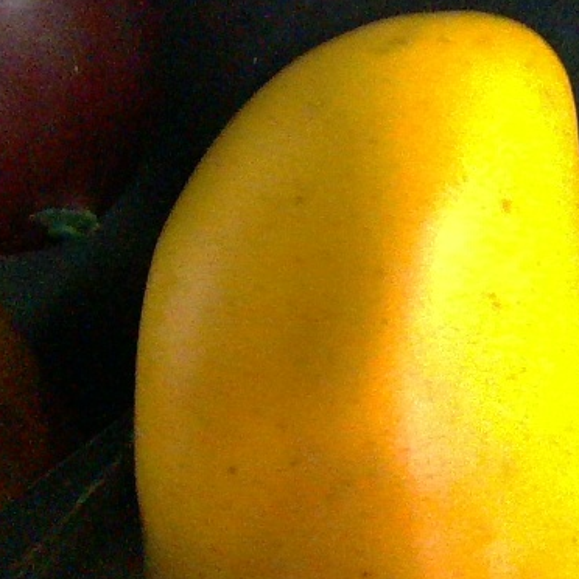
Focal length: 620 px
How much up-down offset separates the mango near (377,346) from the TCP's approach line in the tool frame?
3.3 cm up

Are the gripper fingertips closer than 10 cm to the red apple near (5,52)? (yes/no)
yes

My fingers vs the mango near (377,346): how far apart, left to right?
0.8 cm left

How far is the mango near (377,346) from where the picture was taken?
6.1 cm

